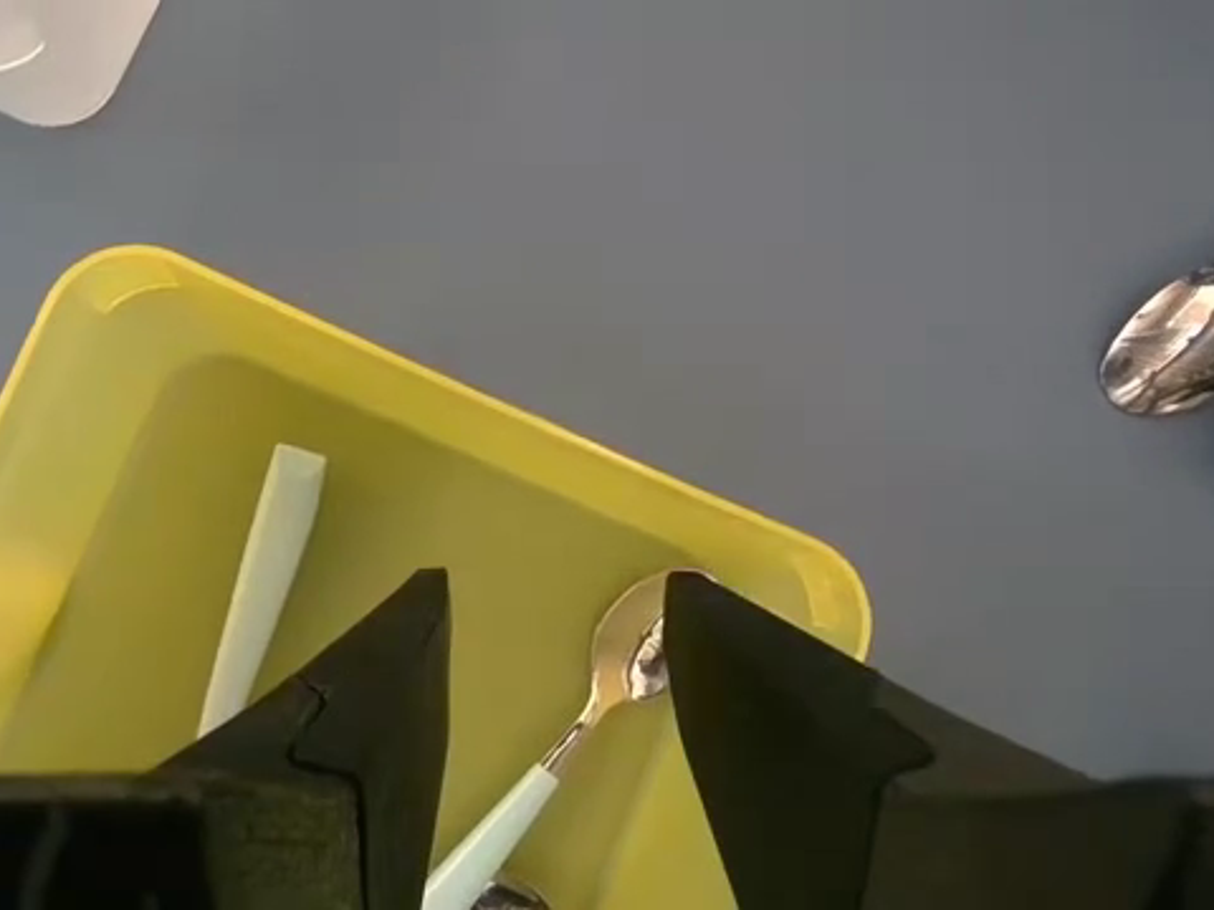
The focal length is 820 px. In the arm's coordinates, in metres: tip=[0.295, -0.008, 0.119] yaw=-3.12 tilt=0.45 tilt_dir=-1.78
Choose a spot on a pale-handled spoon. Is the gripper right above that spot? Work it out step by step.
Pale-handled spoon: at (595, 696)
Going straight down, the gripper lands at: (478, 568)
Gap right in the image ≈ 0.033 m
Gap up in the image ≈ -0.037 m
Image right, in the arm's axes = (cos(yaw), sin(yaw)) = (cos(-3.12), sin(-3.12)) = (-1.000, -0.022)
Image up, in the arm's axes = (-sin(yaw), cos(yaw)) = (0.022, -1.000)
Move = gap right × image right + gap up × image up = 0.033 × (-1.000, -0.022) + (-0.037) × (0.022, -1.000) = (-0.034, 0.036) m
Target = tip + move = (0.295, -0.008) + (-0.034, 0.036) = (0.261, 0.028) m
Distance to move = √((-0.034)² + 0.036²) = 0.050 m
Lined up (within 0.02 m)? 0.050 ≥ 0.02, so no
